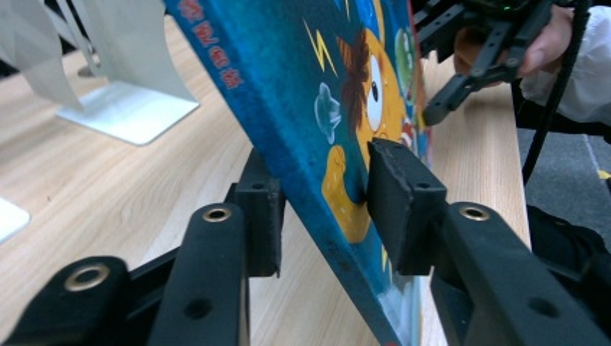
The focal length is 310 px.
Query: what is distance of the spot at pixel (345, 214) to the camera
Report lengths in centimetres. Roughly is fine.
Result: 9 centimeters
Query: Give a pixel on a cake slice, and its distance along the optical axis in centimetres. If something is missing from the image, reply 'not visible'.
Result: not visible
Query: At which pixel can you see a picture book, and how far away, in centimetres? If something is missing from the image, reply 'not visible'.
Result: (317, 108), 9 centimeters
